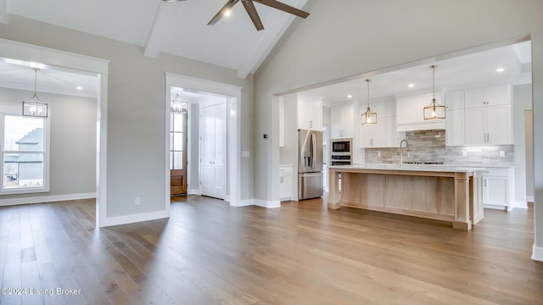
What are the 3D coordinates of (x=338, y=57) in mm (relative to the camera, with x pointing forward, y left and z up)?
(4555, -1089, 1561)

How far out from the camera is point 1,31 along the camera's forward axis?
3500 millimetres

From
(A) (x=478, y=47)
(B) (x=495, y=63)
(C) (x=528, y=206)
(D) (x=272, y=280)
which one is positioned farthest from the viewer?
(C) (x=528, y=206)

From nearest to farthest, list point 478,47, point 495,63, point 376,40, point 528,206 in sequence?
1. point 478,47
2. point 376,40
3. point 495,63
4. point 528,206

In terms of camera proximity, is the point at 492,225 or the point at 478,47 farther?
the point at 492,225

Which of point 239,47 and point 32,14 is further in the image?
point 239,47

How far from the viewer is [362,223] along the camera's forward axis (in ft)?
14.7

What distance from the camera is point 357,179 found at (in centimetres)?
576

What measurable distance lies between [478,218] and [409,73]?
2.80 meters

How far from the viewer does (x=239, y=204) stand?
234 inches

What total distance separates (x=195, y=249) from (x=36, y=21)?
3.69 m

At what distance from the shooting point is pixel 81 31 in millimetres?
4059

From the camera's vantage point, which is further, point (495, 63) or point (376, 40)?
point (495, 63)

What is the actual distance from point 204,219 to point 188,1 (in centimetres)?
345

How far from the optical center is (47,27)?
3805mm

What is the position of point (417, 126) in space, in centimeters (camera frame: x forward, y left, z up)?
(682, -357, 63)

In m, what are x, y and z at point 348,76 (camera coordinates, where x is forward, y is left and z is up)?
(4.41, -1.21, 1.20)

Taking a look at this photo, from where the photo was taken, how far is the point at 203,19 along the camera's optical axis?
14.9 ft

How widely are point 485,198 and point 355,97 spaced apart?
12.3ft

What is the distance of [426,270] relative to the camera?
8.53 feet

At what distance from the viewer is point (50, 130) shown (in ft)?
21.9

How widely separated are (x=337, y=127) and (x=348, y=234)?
16.3ft

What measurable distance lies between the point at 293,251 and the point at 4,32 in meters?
4.50
